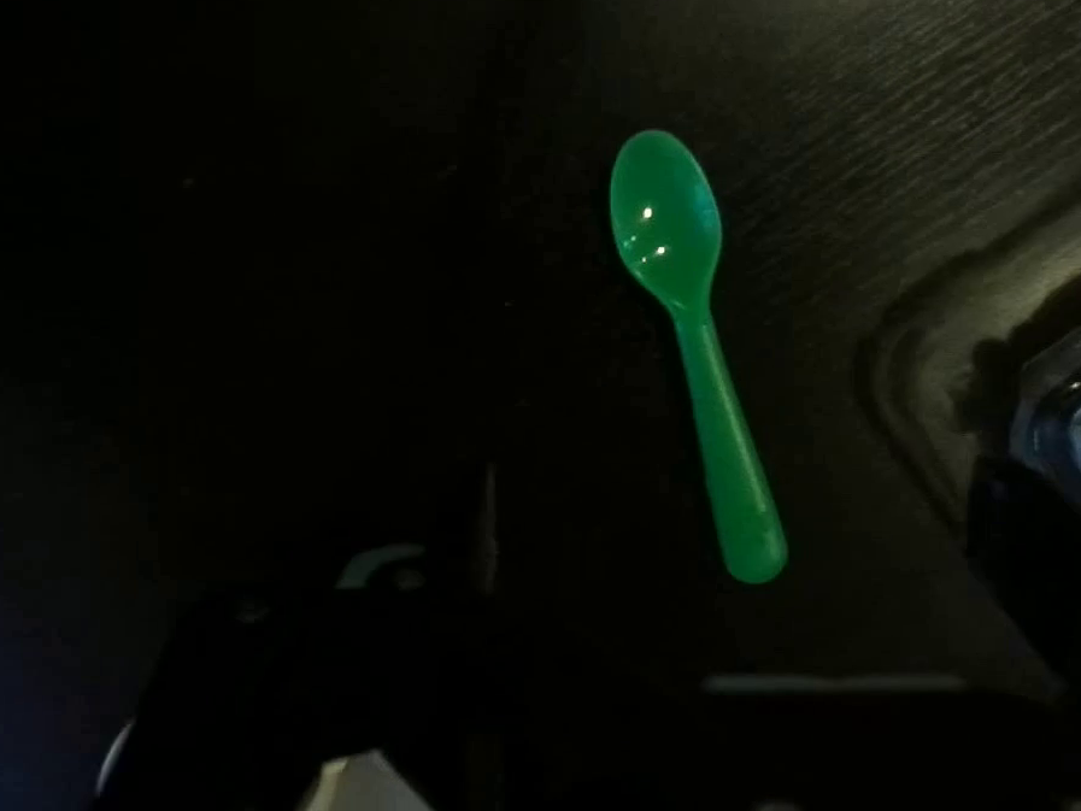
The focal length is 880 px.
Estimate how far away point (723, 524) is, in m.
0.306
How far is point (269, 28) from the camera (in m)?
0.270
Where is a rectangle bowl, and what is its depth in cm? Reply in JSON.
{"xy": [1062, 424], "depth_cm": 27.8}
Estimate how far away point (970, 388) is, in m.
0.296
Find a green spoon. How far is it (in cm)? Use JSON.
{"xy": [715, 391], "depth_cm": 29.4}
